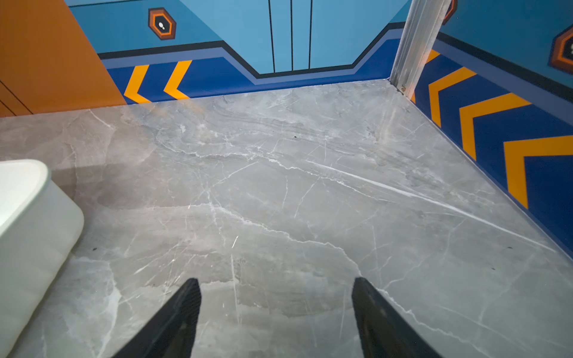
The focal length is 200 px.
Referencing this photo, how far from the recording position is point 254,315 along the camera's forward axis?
0.503 ft

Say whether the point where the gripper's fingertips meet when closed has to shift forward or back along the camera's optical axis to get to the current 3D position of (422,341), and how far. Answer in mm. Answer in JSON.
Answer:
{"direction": "back", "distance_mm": 33}

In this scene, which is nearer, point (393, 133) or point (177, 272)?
point (177, 272)

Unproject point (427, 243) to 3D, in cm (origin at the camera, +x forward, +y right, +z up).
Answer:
(18.1, 13.1, -5.9)

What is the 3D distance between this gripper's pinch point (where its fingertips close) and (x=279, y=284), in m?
0.080

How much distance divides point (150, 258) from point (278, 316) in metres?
0.128

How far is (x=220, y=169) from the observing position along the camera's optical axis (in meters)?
0.259

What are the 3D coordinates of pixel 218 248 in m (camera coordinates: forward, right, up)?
(0.190, -0.060, -0.066)

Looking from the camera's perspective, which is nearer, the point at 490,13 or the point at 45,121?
the point at 490,13

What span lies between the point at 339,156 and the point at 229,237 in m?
0.163

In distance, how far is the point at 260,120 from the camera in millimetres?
326

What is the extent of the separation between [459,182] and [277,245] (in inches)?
8.39

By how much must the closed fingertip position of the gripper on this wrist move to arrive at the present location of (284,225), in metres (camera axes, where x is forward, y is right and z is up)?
(0.107, 0.004, 0.002)

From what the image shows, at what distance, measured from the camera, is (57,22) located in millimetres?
335

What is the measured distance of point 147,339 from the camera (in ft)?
0.199

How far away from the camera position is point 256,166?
25.9 centimetres

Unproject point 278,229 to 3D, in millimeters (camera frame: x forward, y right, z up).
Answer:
(199, -3, -51)

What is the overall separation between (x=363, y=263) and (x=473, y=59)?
32.9 centimetres

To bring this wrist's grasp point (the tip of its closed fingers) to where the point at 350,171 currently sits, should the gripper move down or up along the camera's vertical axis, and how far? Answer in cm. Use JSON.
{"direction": "up", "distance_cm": 5.3}

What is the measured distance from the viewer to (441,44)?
1.095ft

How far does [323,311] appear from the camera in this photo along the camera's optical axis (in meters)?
0.152

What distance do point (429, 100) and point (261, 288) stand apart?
41.7 centimetres

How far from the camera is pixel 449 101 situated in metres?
0.336

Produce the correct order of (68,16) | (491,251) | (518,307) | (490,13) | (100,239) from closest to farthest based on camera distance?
1. (518,307)
2. (491,251)
3. (100,239)
4. (490,13)
5. (68,16)

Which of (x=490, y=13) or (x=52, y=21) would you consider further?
(x=52, y=21)

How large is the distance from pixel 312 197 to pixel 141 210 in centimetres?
19.2

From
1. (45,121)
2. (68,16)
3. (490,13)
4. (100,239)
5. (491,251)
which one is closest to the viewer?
(491,251)
